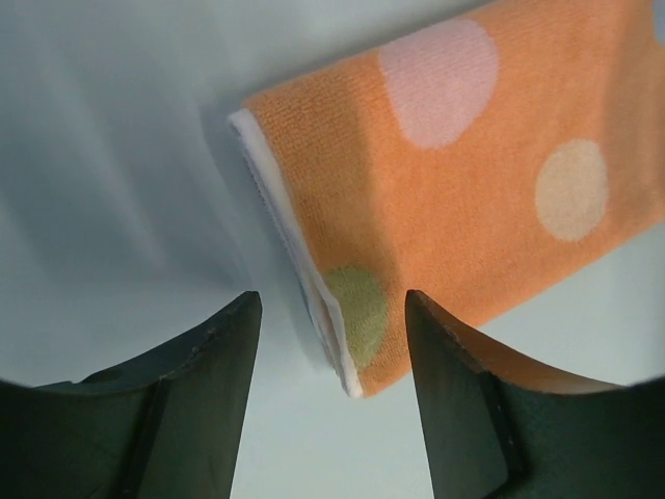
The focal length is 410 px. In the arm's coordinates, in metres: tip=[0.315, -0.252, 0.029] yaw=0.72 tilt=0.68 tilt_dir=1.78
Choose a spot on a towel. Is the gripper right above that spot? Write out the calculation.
Towel: pixel (470, 160)
Spot straight below the gripper: (326, 297)
Offset right in the image ≈ 0.058 m
Offset up in the image ≈ 0.048 m
Image right, in the arm's axes = (cos(yaw), sin(yaw)) = (cos(0.72), sin(0.72)) = (0.752, 0.659)
Image up, in the arm's axes = (-sin(yaw), cos(yaw)) = (-0.659, 0.752)
Move = offset right × image right + offset up × image up = 0.058 × (0.752, 0.659) + 0.048 × (-0.659, 0.752) = (0.012, 0.074) m
Goal = tip + move = (0.315, -0.252) + (0.012, 0.074) = (0.327, -0.178) m
Length of the move = √(0.012² + 0.074²) = 0.075 m
Lined up (within 0.02 m)? 0.075 ≥ 0.02, so no
